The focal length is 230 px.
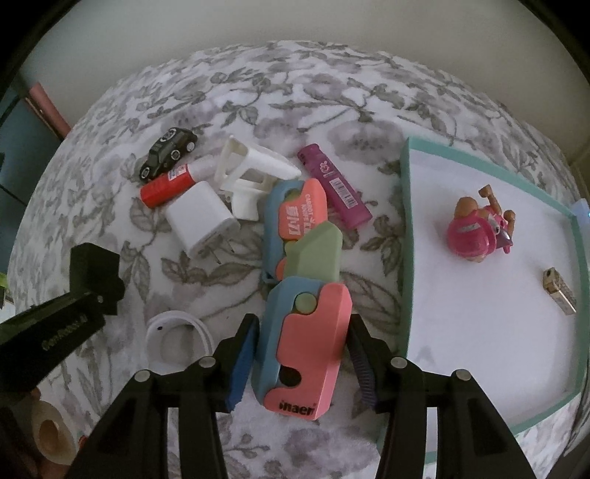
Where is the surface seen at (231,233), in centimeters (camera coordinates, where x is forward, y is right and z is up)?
(15.9, -4.9, 1.9)

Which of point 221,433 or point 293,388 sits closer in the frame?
point 293,388

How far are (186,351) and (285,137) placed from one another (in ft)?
0.640

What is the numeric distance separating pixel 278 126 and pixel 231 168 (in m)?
0.102

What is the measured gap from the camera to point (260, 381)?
0.301 feet

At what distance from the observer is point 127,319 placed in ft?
0.478

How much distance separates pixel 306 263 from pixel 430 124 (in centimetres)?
21.6

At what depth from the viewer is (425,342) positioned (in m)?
0.127

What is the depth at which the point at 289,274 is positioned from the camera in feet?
0.378

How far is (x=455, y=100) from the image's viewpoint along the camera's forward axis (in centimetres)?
20.5

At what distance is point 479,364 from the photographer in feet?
0.381

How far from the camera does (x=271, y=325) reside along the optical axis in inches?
3.89

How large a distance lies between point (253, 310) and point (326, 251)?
6.4 centimetres

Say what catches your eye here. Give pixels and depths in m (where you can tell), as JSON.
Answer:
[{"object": "pink-and-blue toy knife", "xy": [306, 346], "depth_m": 0.094}, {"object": "small brass-coloured lighter", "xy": [559, 297]}, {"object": "red bottle", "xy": [166, 186], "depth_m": 0.161}, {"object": "purple lighter", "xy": [334, 186], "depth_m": 0.157}, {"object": "black toy car", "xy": [168, 151], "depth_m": 0.173}, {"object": "teal-rimmed tray", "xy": [410, 236], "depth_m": 0.127}]

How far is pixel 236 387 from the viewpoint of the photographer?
0.070 meters

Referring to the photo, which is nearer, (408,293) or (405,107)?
(408,293)

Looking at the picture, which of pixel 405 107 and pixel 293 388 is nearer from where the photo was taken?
pixel 293 388

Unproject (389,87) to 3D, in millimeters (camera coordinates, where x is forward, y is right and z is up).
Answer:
(209, 114, 219)
